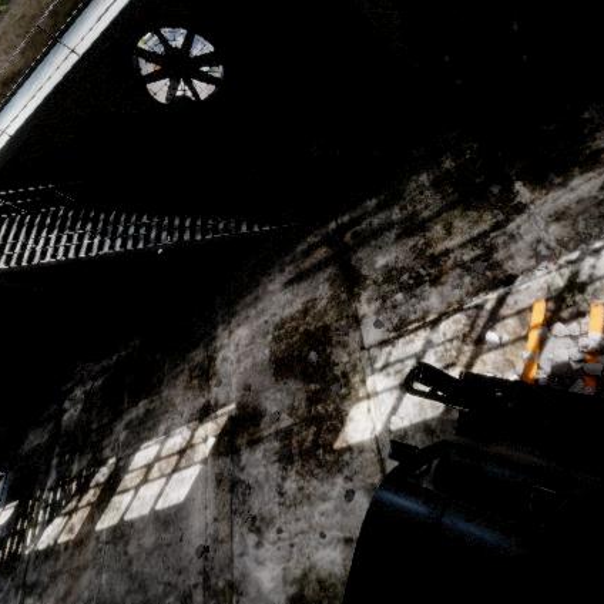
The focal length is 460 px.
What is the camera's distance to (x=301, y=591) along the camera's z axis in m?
6.11

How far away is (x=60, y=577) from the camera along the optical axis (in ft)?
31.6

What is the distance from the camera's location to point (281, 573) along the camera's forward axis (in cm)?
639

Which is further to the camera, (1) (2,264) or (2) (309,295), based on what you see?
(1) (2,264)

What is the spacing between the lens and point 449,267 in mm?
6116

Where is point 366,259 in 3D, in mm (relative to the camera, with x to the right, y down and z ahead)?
(1049, -698, 7137)

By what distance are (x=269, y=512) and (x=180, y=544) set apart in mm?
1945

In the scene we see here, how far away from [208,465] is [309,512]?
2.27 m

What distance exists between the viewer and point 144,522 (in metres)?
8.56

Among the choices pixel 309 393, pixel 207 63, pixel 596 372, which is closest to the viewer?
pixel 596 372

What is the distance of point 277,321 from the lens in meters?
8.04

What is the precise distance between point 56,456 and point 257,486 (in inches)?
264

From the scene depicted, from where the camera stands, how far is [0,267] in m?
8.42

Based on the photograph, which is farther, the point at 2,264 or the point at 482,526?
the point at 2,264

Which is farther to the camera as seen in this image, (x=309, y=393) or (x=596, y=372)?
(x=309, y=393)

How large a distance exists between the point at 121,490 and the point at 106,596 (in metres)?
1.59

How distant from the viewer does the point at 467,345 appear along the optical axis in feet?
18.4

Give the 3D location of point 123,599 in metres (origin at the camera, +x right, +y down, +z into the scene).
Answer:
(-2.87, 4.76, 8.25)

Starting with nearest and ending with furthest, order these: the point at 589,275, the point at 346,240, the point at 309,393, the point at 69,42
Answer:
the point at 589,275, the point at 309,393, the point at 346,240, the point at 69,42

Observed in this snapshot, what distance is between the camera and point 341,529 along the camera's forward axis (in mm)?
6009

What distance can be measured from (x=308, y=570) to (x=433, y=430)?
2.39m

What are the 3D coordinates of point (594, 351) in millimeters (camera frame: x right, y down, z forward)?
(3019, 485, 4600)

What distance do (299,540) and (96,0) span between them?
32.1 feet
